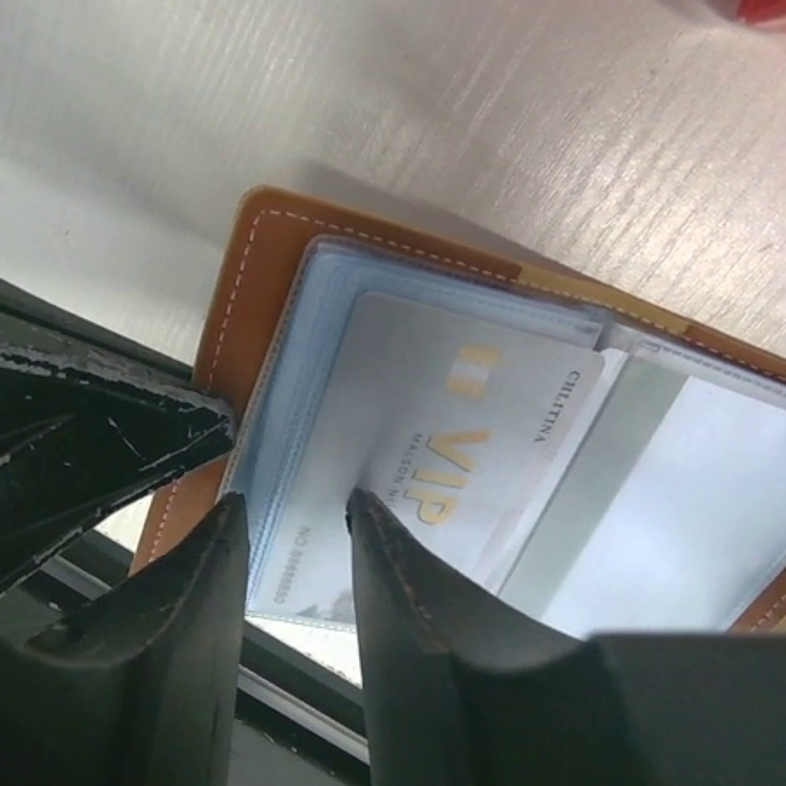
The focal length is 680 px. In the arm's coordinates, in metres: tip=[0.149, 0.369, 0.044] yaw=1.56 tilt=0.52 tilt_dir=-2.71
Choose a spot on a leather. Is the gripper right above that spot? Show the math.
Leather: at (278, 224)
Going straight down, the gripper lands at: (299, 505)
Offset right in the picture ≈ -0.002 m
Offset up in the picture ≈ 0.061 m
Picture right, in the arm's axes = (cos(yaw), sin(yaw)) = (cos(1.56), sin(1.56)) = (0.011, 1.000)
Picture up, in the arm's axes = (-sin(yaw), cos(yaw)) = (-1.000, 0.011)
Move = offset right * picture right + offset up * picture up = -0.002 * (0.011, 1.000) + 0.061 * (-1.000, 0.011) = (-0.061, -0.001) m
Target = tip + move = (0.149, 0.369) + (-0.061, -0.001) = (0.088, 0.368) m
Length of the move = sqrt((-0.061)^2 + (-0.001)^2) = 0.061 m
Lined up (within 0.02 m)? 0.061 >= 0.02, so no
